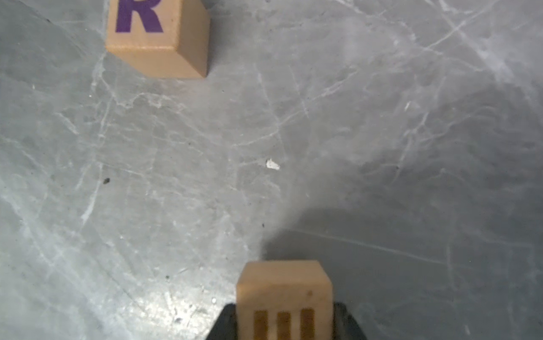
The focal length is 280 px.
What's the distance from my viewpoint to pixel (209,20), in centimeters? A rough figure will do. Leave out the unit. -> 13
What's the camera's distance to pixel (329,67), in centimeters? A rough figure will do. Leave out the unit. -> 12
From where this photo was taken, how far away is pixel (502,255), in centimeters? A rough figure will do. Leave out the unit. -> 11
